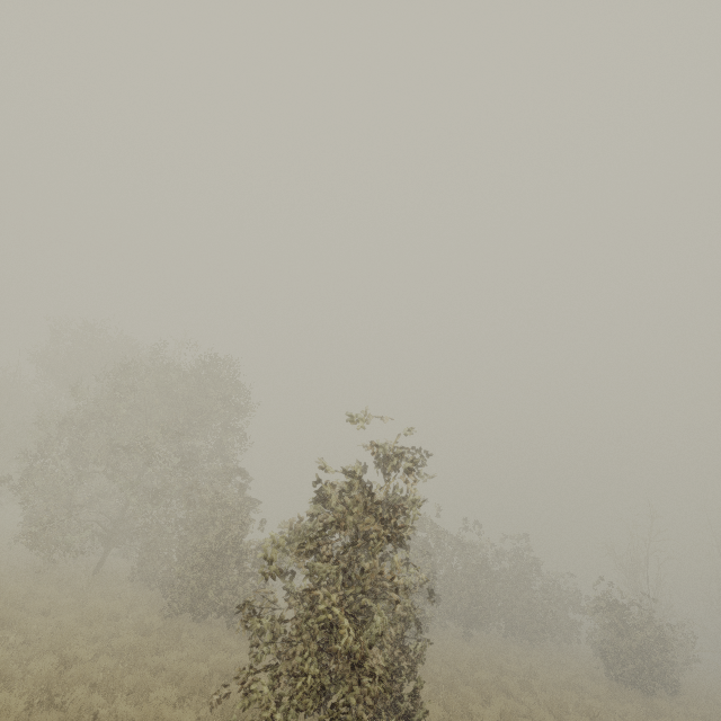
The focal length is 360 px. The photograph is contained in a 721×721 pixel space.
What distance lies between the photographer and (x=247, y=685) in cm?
552

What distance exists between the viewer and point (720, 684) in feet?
84.4

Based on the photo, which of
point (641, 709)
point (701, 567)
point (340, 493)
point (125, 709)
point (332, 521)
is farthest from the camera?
point (701, 567)

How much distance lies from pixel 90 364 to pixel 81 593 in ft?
61.3

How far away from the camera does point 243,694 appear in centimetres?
567

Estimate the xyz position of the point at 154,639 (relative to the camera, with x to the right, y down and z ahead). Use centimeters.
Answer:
(-596, 808, 1045)

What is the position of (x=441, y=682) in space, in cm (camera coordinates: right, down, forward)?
(295, 1178, 1320)

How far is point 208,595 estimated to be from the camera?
1267cm

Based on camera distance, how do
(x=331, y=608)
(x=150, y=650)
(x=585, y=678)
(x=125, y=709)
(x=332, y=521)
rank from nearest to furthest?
(x=331, y=608) < (x=332, y=521) < (x=125, y=709) < (x=150, y=650) < (x=585, y=678)

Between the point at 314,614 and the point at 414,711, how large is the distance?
3.69 m

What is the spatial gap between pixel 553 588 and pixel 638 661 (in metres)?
8.00

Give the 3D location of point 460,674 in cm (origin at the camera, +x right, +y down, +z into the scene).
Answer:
(413, 1299, 1492)

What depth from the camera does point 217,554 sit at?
13.4 meters

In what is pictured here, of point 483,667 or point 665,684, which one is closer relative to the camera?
point 483,667

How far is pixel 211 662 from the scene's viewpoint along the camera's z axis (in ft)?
32.2

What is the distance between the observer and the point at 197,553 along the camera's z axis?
13461 millimetres

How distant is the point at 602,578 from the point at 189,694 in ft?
71.2

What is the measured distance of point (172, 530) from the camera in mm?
18391

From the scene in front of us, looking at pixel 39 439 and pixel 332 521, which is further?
pixel 39 439

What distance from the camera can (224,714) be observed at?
24.8 ft

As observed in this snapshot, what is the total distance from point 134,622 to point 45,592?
468 centimetres

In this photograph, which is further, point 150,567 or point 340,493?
point 150,567

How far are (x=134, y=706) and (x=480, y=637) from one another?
22.9 m
